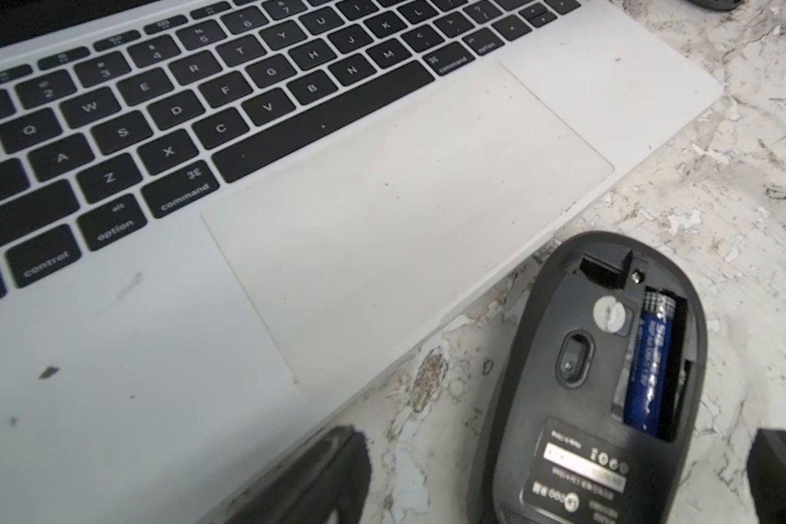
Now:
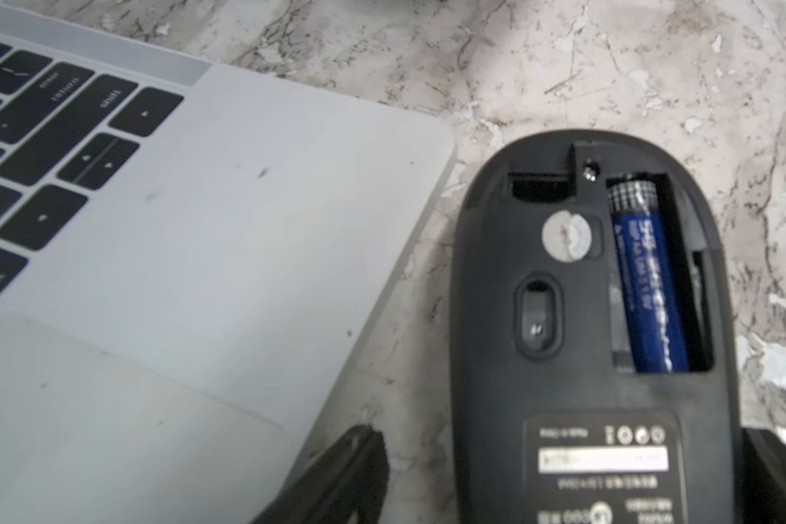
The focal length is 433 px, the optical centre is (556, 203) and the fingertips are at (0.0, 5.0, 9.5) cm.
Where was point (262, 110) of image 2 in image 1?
[619, 29]
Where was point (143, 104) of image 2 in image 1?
out of view
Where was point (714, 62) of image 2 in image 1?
out of view
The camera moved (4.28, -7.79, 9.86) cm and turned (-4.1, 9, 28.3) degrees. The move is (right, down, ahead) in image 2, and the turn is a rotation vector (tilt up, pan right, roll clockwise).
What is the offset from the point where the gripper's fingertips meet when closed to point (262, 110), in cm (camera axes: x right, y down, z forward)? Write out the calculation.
Same point in image 1: (619, 29)
Lens distortion: small
With the camera's turn undone = (619, 29) rotated by (4.1, -9, -28.3) degrees = (453, -1)
Parallax in x = 453 - 262 = 191 px
Pixels from centre = 453 - 556 = -103 px
Depth = (focal length × move right - pixels from centre × move ahead) / parallax = (433 × 4.28 - (-103) × 9.86) / 191 = (1853.24 - (-1015.58)) / 191 = 2868.82 / 191 = 15.0 cm
Right of the camera ≈ -10.2 cm
Down from the camera ≈ -3.0 cm
Offset = (right, down, depth) - fingertips = (-10.2, -3.0, 15.0) - (0.0, 5.0, 9.5) = (-10.2, -8.0, 5.5) cm
Between the fingers? no
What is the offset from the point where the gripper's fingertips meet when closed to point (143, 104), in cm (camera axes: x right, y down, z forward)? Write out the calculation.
Same point in image 1: out of view, so can't triangulate
Depth ≈ 14.3 cm
Right of the camera ≈ -13.7 cm
Down from the camera ≈ -3.1 cm
Offset = (right, down, depth) - fingertips = (-13.7, -3.1, 14.3) - (0.0, 5.0, 9.5) = (-13.7, -8.1, 4.8) cm
Between the fingers? no
